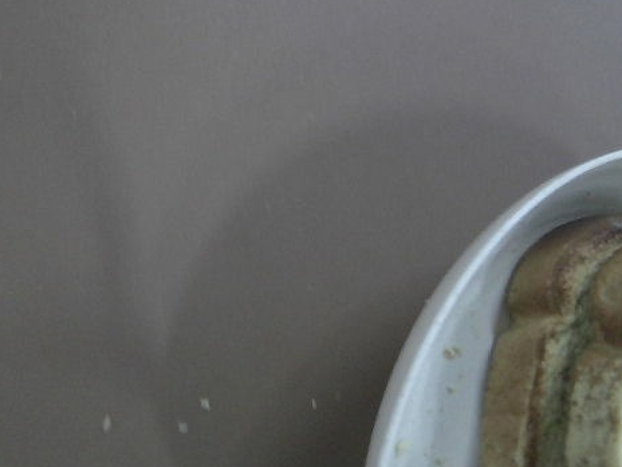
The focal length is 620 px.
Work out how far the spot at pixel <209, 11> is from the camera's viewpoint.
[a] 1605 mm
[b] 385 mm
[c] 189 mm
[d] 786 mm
c
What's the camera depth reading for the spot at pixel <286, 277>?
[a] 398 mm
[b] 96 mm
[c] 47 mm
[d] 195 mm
d
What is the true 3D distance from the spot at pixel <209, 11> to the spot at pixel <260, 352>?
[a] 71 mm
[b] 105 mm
b
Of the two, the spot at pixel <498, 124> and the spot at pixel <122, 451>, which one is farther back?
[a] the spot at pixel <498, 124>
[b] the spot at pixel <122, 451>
a
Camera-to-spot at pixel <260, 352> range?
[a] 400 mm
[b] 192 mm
b
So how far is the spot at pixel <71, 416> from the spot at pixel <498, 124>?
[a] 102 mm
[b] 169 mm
b
